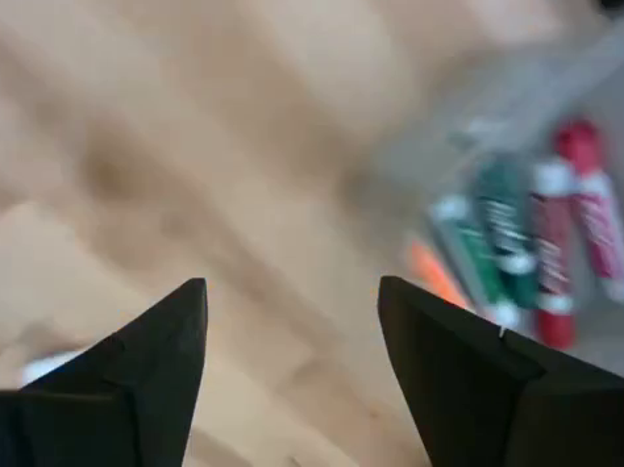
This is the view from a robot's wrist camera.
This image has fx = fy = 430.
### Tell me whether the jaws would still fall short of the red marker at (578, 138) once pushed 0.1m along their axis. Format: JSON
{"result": true}

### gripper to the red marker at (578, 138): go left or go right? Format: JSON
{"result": "right"}

